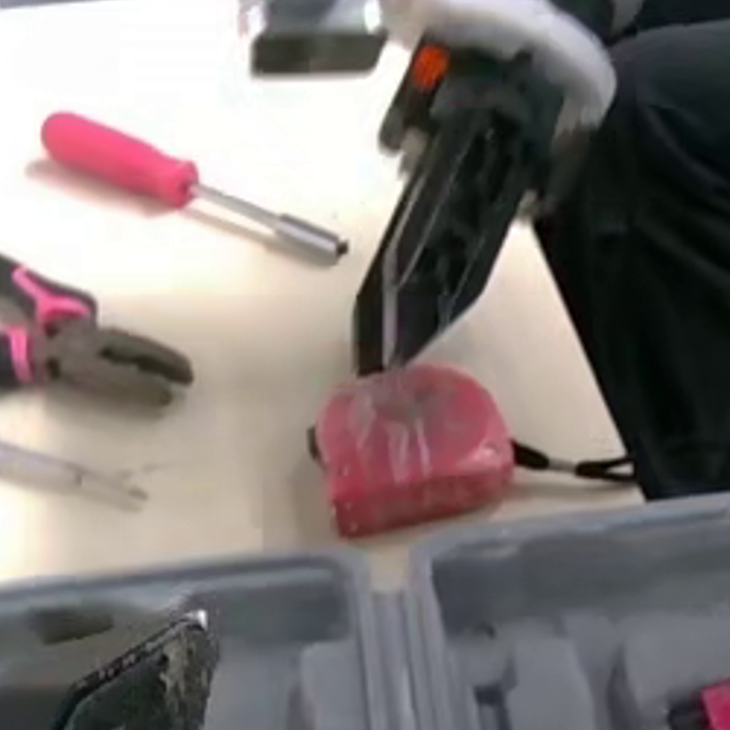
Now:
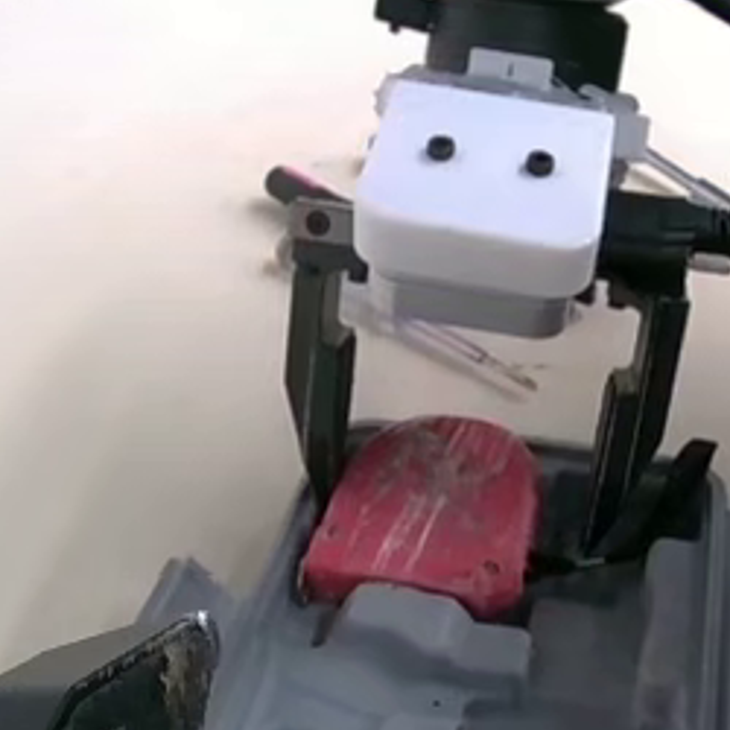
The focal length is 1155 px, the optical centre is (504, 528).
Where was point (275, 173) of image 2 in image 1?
out of view
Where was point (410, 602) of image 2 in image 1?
out of view
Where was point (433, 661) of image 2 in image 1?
out of view
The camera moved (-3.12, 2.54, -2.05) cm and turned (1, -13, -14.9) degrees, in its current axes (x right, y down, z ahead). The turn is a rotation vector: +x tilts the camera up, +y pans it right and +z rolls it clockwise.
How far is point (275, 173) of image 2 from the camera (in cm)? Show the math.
Same point in image 1: out of view, so can't triangulate
Depth ≈ 46.1 cm
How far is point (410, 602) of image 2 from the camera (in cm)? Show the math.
Same point in image 1: out of view, so can't triangulate
Depth ≈ 28.2 cm
